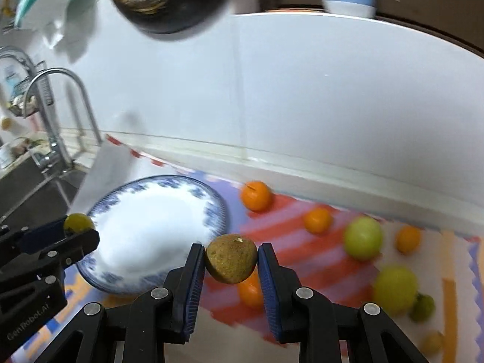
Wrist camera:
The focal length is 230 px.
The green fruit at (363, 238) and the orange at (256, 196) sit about 142 millimeters from each other.
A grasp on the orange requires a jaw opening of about 48 millimeters.
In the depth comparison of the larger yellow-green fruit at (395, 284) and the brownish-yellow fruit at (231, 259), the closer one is the brownish-yellow fruit.
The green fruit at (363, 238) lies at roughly 212 millimeters from the camera.
